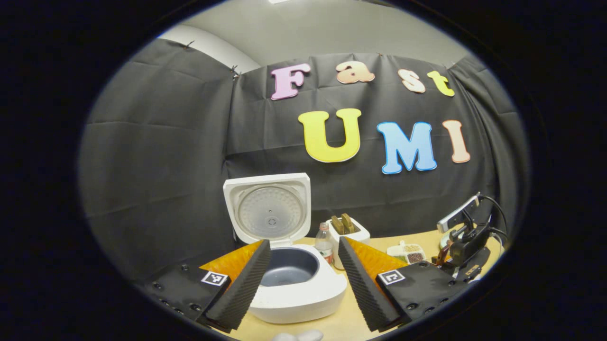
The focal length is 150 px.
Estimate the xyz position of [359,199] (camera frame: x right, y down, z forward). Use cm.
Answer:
(30.9, 17.2, 78.3)

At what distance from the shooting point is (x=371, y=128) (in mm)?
750

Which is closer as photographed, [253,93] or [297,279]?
[297,279]

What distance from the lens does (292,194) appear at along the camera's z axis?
1.451 feet

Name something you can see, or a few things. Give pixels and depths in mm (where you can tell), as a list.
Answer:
- dark inner pot [288, 267]: 437 mm
- grey ceiling [322, 33]

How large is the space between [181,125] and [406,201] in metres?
1.350

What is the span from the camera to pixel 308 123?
0.832 meters

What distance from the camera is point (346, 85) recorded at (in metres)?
0.785

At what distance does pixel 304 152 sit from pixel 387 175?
1.594ft

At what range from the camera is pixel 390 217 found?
741 mm

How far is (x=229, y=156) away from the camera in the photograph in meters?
0.944

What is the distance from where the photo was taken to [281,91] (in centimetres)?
90.5

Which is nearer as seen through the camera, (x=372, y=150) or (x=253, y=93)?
(x=372, y=150)

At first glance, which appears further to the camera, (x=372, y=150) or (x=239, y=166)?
(x=239, y=166)

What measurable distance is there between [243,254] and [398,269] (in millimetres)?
119

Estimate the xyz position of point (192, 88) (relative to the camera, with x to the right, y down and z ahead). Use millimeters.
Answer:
(-690, -591, 607)

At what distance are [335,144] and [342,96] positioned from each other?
354 mm

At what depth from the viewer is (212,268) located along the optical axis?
0.072m
